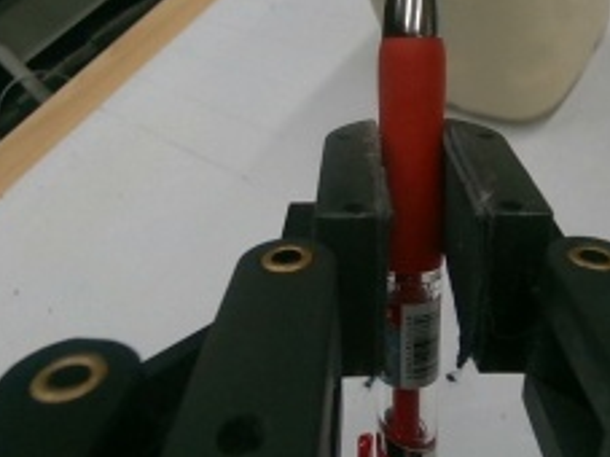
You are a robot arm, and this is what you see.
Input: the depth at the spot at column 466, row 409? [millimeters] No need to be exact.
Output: 185 mm.
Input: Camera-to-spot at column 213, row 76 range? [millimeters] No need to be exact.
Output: 360 mm.
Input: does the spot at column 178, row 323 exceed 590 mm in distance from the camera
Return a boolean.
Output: False
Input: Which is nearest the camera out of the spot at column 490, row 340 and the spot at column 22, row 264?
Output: The spot at column 490, row 340.
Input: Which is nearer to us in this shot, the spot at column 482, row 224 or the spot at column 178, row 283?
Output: The spot at column 482, row 224.
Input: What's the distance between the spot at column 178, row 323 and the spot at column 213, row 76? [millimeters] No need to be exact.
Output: 169 mm.
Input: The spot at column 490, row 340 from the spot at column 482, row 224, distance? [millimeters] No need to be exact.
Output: 18 mm.
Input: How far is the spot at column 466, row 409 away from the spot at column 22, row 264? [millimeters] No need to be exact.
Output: 243 mm.
